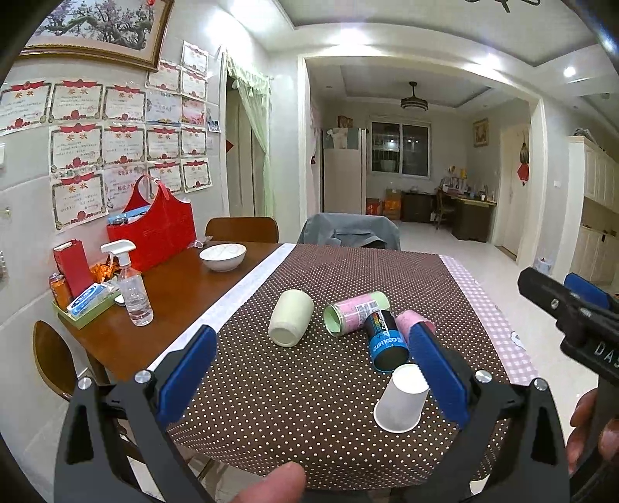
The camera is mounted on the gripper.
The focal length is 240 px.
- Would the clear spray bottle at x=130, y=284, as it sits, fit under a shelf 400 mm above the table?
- Yes
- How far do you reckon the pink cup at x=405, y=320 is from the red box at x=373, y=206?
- ~4781 mm
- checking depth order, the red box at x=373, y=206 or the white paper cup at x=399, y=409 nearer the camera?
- The white paper cup
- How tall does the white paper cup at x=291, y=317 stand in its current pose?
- ~73 mm
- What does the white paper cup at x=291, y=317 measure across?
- ~71 mm
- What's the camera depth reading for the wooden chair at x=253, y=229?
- ~1205 mm
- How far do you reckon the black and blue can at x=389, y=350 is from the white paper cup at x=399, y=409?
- ~117 mm
